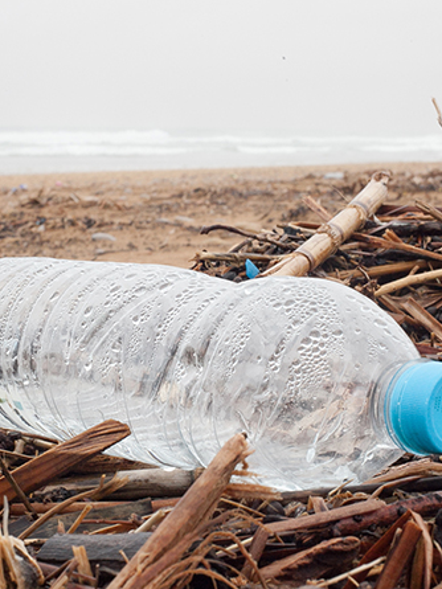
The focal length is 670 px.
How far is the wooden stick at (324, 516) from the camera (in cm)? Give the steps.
Opposite edges: (267, 531), (384, 502)
Physical size ≈ 22.9 cm
Size in pixels = √((384 − 267)² + (531 − 502)²) = 121 px
Distance from the camera = focal length × physical size ÷ size in pixels = 670 × 22.9 ÷ 121 = 126.8 cm
